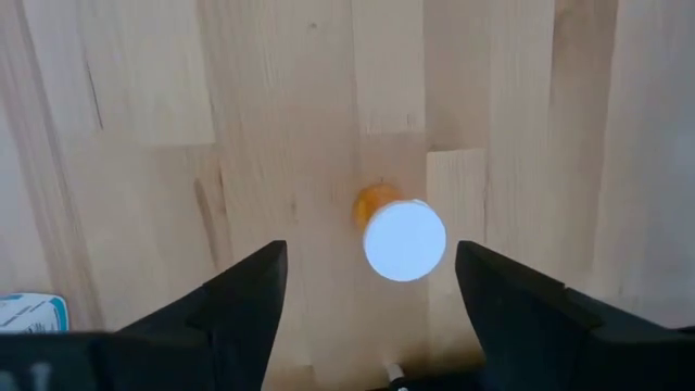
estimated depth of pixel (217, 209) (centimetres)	23.8
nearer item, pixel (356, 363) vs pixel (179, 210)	pixel (179, 210)
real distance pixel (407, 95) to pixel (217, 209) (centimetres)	15.0
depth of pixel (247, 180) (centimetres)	23.6
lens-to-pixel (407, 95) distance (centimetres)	23.5
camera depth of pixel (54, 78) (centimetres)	21.0
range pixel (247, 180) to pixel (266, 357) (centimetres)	16.9
